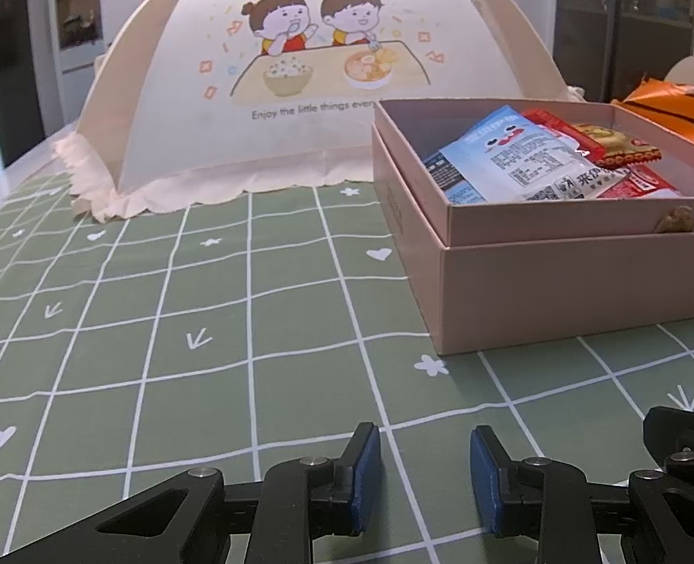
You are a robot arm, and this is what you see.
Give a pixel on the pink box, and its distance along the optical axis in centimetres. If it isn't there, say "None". (x=597, y=277), 19.7 cm
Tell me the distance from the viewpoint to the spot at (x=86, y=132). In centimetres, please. 66.1 cm.
